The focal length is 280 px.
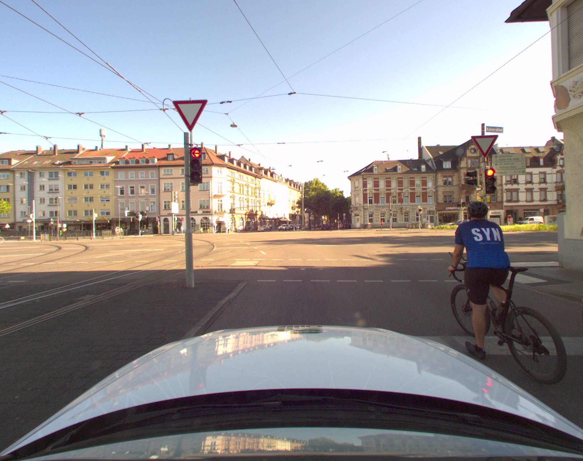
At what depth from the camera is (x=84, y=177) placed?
5908 centimetres

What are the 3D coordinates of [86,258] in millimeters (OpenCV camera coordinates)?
(-9107, 1226, 12485)

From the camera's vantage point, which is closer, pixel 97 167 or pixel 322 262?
pixel 322 262

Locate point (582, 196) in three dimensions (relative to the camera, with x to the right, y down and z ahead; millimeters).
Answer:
(7517, -856, 6929)

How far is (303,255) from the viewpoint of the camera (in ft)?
39.0

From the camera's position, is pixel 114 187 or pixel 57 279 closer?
pixel 57 279

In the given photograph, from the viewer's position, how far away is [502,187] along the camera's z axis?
55.9m

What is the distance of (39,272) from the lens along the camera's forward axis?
29.4 feet

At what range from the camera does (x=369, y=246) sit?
50.9ft

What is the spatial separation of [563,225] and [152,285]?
35.8ft

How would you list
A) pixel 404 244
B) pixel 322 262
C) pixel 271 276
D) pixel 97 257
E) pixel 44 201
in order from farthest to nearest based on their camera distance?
1. pixel 44 201
2. pixel 404 244
3. pixel 97 257
4. pixel 322 262
5. pixel 271 276

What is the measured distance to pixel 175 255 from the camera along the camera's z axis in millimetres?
12794

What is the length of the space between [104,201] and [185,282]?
64492mm

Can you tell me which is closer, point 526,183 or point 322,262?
point 322,262

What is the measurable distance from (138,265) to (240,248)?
6.42m

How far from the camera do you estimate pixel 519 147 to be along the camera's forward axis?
5820 centimetres

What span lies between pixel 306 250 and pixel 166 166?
177 ft

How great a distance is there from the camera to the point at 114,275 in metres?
7.98

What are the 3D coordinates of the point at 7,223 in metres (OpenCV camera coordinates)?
(-59.65, -1.47, 59.09)

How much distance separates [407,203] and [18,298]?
59.7 m

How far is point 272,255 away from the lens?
40.3 ft

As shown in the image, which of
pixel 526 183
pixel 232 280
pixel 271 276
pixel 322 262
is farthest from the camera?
pixel 526 183

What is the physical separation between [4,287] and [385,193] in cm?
5739
